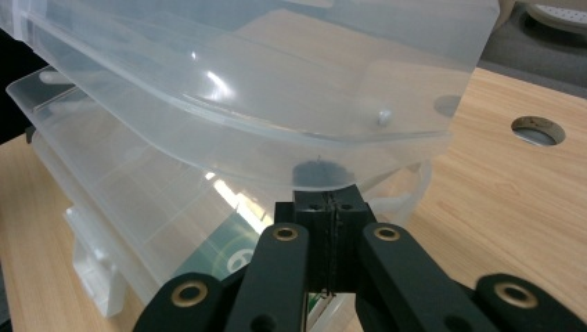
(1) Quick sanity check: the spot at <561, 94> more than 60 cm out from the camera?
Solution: No
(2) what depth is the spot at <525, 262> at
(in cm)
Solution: The spot at <525, 262> sits about 24.2 cm away.
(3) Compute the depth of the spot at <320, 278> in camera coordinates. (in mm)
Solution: I'd estimate 83 mm.
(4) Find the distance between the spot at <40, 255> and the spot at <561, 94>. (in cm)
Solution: 62.1 cm or so.
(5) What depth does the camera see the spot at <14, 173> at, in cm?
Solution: About 41.0 cm from the camera.
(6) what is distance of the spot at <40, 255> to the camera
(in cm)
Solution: Estimated at 31.2 cm.
